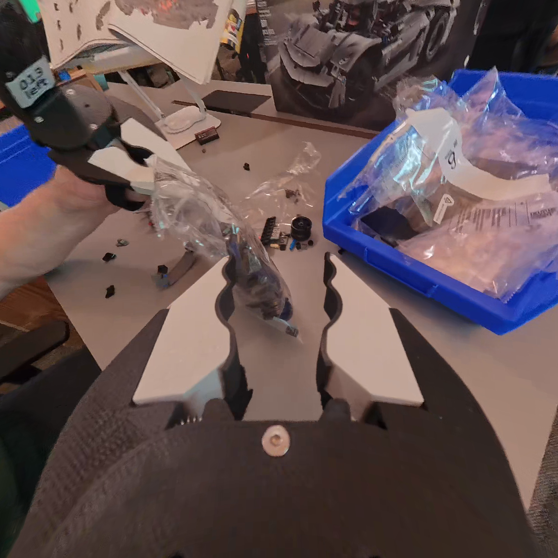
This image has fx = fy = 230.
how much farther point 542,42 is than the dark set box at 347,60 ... 31.6 cm.
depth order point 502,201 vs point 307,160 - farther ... Point 307,160.
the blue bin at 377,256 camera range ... 25.6 cm.
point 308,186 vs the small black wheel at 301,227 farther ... Point 308,186.
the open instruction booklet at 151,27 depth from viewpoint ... 44.8 cm.
